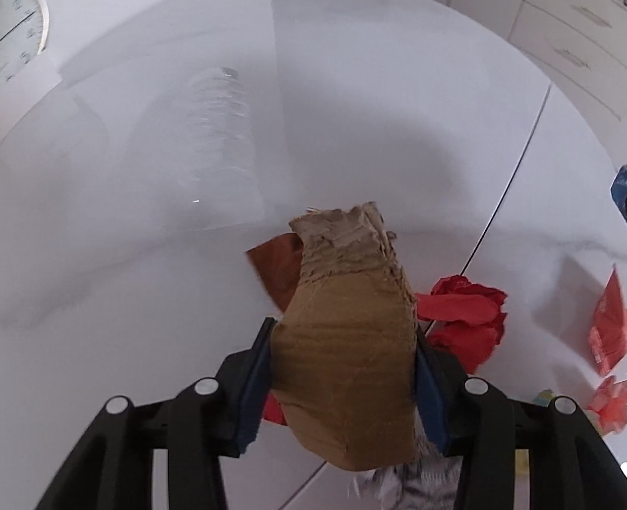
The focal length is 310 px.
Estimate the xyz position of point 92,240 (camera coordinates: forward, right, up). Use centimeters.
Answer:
(21.1, -18.4, 1.2)

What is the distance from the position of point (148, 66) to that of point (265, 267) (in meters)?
0.369

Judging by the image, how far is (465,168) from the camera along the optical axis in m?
0.228

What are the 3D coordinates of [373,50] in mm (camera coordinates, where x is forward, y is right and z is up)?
(314, 67, 247)

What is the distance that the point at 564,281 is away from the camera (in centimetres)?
18.2

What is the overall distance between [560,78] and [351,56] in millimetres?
1679

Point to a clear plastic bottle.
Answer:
(219, 138)

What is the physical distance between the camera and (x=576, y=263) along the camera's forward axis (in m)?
0.187

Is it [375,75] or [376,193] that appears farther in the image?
[375,75]

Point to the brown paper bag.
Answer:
(345, 359)

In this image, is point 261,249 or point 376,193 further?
point 376,193

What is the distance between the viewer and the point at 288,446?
0.487 feet

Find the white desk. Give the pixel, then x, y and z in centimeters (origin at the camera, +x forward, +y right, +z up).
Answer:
(395, 127), at (24.9, 7.0, 11.1)

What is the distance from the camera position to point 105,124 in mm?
278

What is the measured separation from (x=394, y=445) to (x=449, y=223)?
16.3 centimetres

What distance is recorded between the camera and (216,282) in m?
0.192

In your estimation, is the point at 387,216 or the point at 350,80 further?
the point at 350,80

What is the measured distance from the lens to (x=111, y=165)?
0.807 ft

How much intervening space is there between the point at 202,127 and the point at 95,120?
6.91 inches

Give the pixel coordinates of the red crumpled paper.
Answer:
[466, 320]

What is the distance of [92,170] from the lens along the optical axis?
24.6 centimetres
